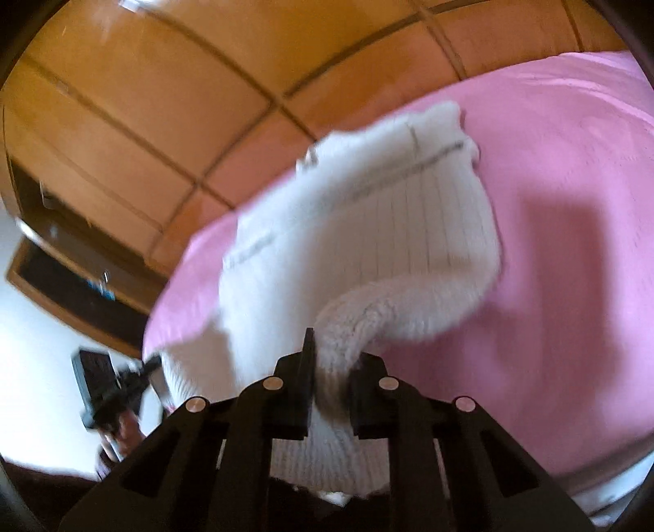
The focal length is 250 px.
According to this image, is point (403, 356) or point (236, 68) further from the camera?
point (236, 68)

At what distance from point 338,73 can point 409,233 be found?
0.420 metres

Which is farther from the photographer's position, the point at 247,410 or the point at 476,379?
the point at 476,379

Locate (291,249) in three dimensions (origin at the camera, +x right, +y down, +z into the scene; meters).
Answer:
(-0.041, -0.030, 0.310)

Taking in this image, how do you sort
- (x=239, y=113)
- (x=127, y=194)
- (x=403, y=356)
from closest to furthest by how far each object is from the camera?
(x=403, y=356), (x=239, y=113), (x=127, y=194)

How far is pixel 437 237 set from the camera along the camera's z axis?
18.1 cm

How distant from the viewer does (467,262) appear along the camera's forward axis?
0.496 feet

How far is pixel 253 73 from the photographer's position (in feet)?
1.307

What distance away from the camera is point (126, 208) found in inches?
32.33

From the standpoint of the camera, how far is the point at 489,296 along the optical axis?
143 mm

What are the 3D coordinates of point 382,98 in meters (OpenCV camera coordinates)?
(0.121, -0.368, 0.424)

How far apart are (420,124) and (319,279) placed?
229 millimetres

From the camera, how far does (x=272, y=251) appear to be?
34.3cm

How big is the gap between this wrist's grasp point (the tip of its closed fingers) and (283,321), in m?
0.131

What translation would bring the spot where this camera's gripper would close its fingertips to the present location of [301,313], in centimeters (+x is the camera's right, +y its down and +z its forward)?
(-2.4, 0.2, 11.1)

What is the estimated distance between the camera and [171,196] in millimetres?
756

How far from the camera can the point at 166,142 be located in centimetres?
55.7

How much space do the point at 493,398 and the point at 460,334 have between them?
0.050 meters

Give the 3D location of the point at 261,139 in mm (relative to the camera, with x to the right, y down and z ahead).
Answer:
(-160, -339, 558)

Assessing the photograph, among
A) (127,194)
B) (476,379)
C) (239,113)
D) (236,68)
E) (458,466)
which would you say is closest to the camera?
(458,466)

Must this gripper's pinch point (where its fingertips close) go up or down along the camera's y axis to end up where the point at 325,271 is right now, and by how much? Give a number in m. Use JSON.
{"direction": "up", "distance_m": 0.038}

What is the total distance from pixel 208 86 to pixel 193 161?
260 millimetres

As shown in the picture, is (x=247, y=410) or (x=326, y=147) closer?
(x=247, y=410)

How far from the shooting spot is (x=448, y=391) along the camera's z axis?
0.132m

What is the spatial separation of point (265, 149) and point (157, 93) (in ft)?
1.170

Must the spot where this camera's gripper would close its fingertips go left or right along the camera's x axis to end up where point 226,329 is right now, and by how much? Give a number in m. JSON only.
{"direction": "left", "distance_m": 0.137}

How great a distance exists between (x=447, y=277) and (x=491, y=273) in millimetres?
32
